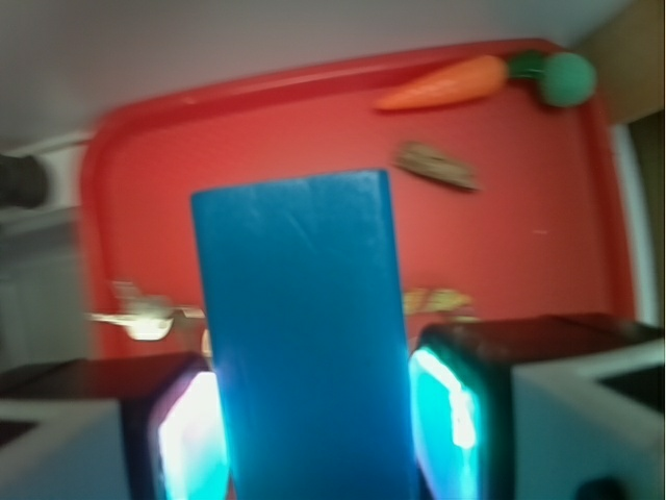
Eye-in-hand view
- dist pixel (128,341) to pixel (266,41) (cm): 22.7
- pixel (401,22) ↔ pixel (60,61) distance (cm): 21.2
- camera range to pixel (255,166) (cm): 25.3
- lens-to-pixel (60,61) distance (cm): 18.9
